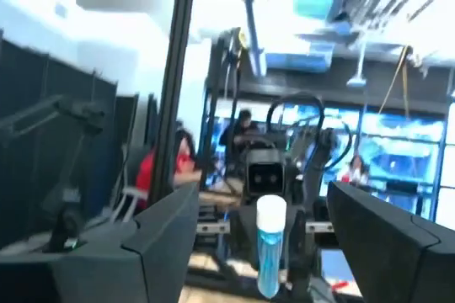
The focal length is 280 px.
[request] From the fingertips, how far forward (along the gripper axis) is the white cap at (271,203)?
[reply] 3.5 in
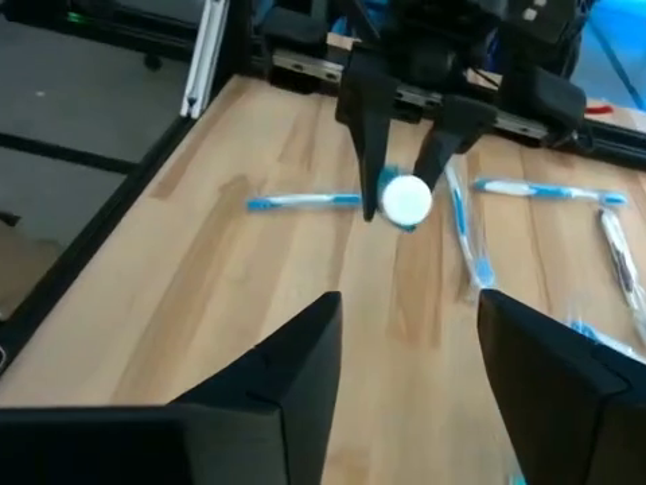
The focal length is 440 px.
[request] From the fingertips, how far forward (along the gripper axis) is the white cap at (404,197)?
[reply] 3.8 in
